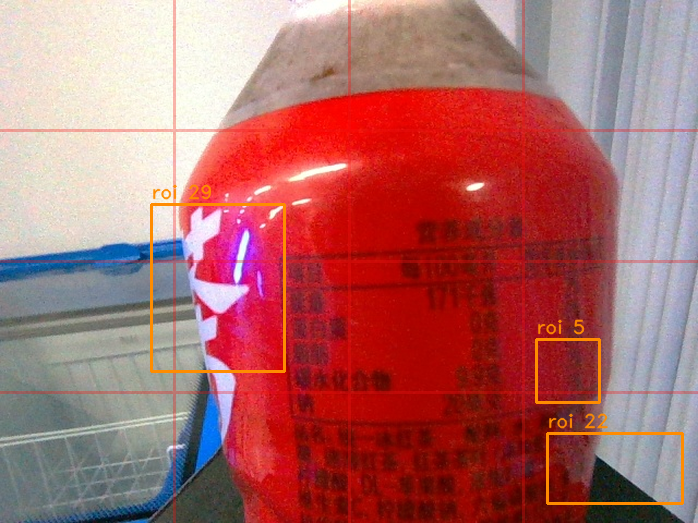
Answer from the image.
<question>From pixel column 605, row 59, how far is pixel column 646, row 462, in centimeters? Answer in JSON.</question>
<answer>{"result_cm": 45}</answer>
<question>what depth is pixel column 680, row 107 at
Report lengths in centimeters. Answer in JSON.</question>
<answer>{"result_cm": 38}</answer>
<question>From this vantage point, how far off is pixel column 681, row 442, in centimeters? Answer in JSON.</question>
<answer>{"result_cm": 44}</answer>
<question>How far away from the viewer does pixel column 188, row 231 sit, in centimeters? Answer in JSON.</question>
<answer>{"result_cm": 7}</answer>
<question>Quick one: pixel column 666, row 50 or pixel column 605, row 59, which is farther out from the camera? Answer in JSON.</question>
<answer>{"result": "pixel column 605, row 59"}</answer>
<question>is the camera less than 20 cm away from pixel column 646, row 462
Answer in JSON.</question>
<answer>{"result": false}</answer>
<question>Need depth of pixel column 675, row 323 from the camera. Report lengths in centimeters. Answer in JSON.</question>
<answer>{"result_cm": 42}</answer>
